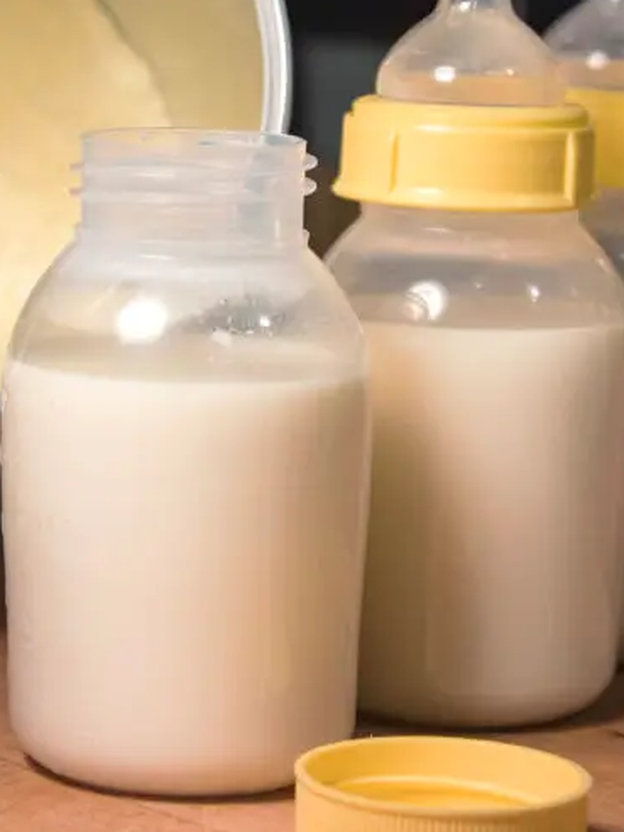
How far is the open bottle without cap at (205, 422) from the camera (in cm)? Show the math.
Edge pixels: (185, 131), (185, 795)
True size ≈ 10.7 cm
Size in the image = 795 − 131 = 664 px
Focal length ≈ 5050 px
Distance = focal length × true size ÷ size in the image = 5050 × 10.7 ÷ 664 = 81.4 cm
